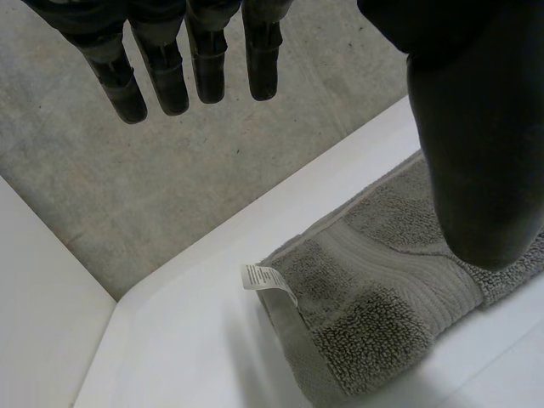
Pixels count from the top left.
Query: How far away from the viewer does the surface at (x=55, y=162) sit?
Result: 22.6 inches
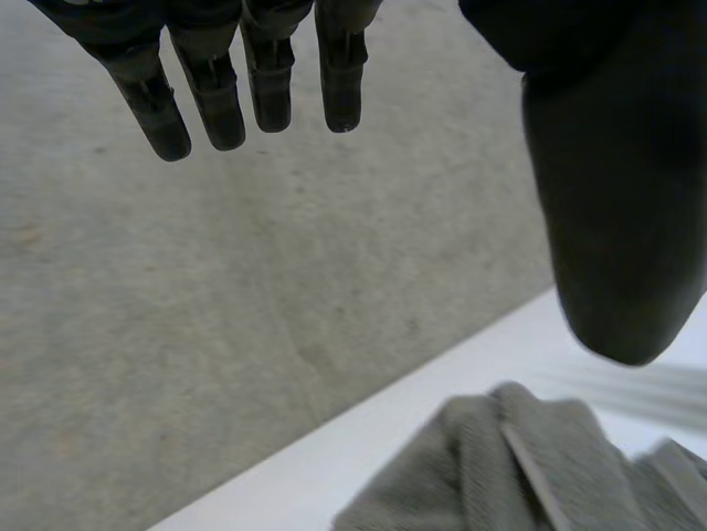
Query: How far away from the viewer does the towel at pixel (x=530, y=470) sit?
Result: 10.5 inches
